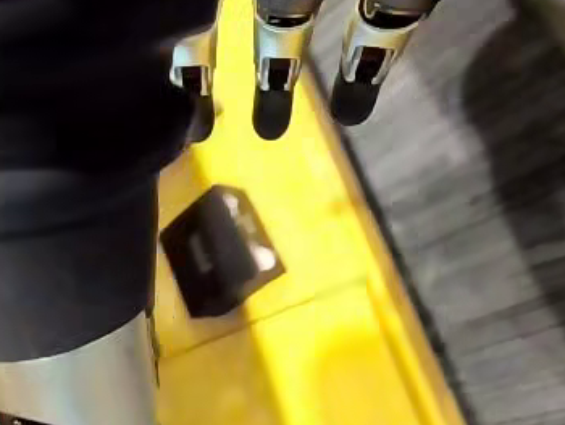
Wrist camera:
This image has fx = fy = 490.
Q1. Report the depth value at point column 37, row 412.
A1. 6.6cm.

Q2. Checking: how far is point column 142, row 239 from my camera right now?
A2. 6.3cm.

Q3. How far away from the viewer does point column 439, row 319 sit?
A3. 61.9cm.

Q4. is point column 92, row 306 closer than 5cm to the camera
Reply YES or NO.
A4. NO.

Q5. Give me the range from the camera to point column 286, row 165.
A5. 49.4cm.

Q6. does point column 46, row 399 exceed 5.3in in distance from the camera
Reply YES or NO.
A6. NO.

